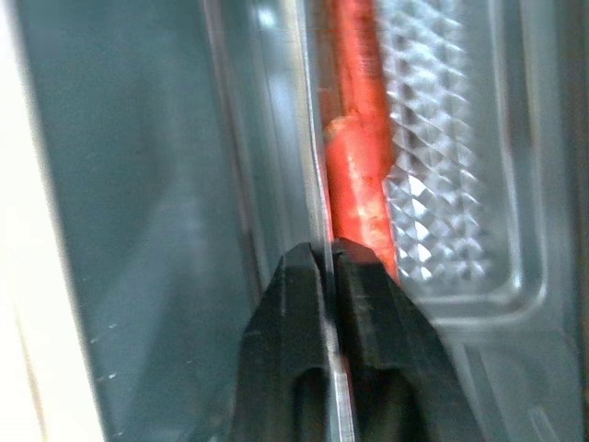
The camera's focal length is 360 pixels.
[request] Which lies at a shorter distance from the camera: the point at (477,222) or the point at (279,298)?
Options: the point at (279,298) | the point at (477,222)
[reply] the point at (279,298)
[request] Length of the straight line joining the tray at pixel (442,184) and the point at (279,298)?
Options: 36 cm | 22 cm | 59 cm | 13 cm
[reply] 22 cm
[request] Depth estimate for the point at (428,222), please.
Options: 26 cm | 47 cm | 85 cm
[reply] 26 cm
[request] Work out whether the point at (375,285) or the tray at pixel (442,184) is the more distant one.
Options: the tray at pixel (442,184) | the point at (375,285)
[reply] the tray at pixel (442,184)
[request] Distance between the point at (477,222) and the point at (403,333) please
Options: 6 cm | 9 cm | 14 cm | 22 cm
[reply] 22 cm
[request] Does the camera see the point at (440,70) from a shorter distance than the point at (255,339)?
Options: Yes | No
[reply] No
